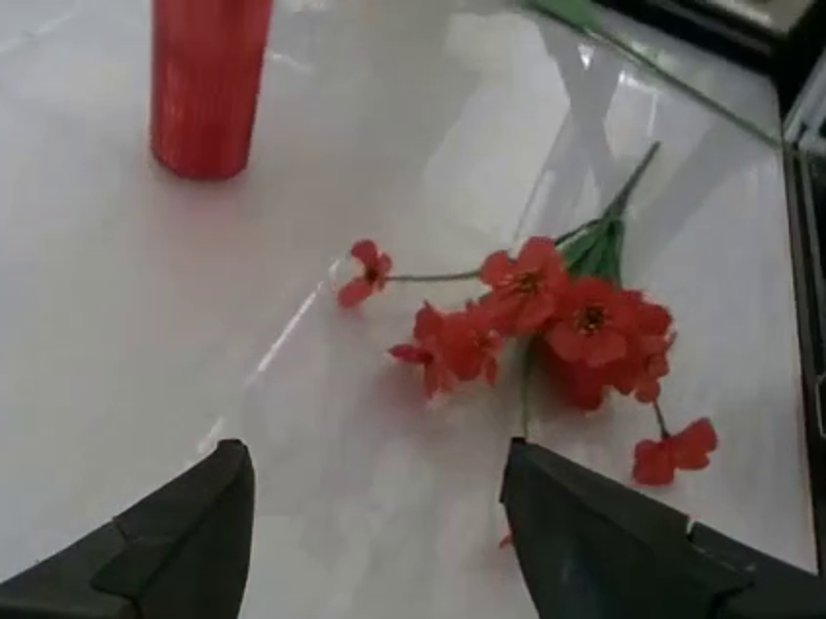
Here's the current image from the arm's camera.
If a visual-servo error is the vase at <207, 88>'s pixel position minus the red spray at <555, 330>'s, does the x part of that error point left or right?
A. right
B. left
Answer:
B
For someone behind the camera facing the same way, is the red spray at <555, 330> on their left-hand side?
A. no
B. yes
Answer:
A
